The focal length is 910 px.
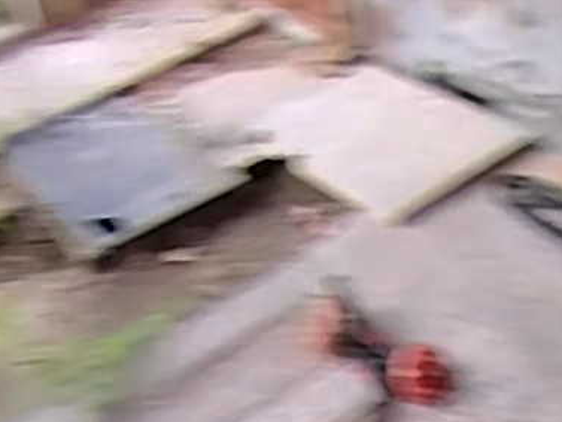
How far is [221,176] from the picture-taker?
224.9cm

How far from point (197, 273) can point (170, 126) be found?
491mm

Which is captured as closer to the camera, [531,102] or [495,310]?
[495,310]

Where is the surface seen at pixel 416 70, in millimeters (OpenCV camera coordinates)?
(341, -352, 2280)

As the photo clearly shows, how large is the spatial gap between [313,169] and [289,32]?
23.55 inches

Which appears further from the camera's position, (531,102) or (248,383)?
(531,102)

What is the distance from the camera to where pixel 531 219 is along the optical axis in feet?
6.227

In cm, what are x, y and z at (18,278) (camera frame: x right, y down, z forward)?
(-64.7, 16.6, 224.2)

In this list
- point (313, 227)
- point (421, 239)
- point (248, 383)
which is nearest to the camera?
point (248, 383)

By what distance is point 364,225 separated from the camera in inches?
78.99

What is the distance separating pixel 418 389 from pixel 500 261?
36.6cm

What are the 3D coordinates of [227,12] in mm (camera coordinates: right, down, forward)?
(-172, -636, 2923)

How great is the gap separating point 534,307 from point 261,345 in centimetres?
53.4

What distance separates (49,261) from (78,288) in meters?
0.160

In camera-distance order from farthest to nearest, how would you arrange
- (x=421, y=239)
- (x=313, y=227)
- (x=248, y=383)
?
(x=313, y=227) > (x=421, y=239) > (x=248, y=383)

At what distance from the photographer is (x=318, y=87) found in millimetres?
2449

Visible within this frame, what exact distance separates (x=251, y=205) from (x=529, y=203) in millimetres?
684

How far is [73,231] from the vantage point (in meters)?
2.197

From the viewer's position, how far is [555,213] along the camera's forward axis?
74.35 inches

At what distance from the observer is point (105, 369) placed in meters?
1.840

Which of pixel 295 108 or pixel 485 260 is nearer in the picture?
pixel 485 260

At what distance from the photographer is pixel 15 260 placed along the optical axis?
2256mm

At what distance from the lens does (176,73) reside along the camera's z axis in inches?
100.27
